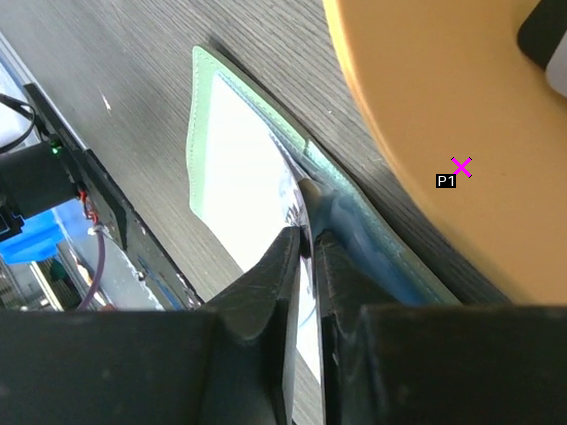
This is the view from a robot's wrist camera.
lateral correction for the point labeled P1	Right
